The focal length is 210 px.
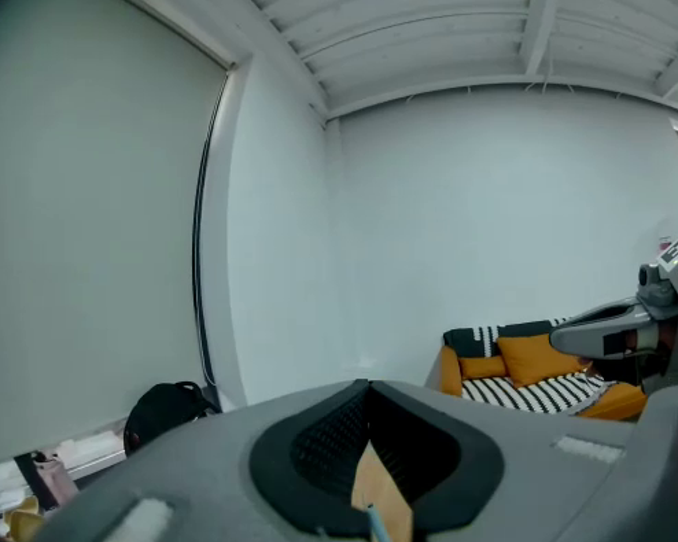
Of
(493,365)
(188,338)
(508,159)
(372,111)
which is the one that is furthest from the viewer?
(372,111)

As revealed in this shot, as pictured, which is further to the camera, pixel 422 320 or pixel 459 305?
pixel 422 320

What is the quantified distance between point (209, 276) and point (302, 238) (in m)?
0.625

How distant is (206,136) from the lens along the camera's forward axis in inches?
38.67

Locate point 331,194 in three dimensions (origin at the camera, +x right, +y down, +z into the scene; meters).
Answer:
(-0.074, -0.675, 1.781)

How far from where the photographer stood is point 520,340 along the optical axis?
1.005 meters

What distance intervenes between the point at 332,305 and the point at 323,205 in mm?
802

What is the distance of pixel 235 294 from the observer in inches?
33.77

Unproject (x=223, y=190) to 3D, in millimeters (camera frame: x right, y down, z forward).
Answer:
(-545, -377, 895)

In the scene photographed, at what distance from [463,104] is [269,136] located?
5.297ft

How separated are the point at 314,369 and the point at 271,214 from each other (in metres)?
0.975

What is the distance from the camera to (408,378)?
1483 mm

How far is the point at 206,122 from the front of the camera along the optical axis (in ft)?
3.180

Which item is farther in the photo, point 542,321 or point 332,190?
point 332,190

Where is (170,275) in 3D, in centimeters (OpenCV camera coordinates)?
(-75.8, 1.1, 82.1)

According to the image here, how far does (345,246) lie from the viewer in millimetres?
1732

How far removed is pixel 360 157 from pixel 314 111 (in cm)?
61.2

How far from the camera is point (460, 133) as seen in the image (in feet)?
4.466

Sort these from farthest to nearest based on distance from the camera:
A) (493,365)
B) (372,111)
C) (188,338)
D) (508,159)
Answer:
(372,111)
(508,159)
(493,365)
(188,338)

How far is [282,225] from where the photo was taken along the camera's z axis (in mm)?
1183

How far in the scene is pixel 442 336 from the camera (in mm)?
1388

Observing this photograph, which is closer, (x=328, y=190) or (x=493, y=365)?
(x=493, y=365)

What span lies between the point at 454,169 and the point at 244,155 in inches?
57.06
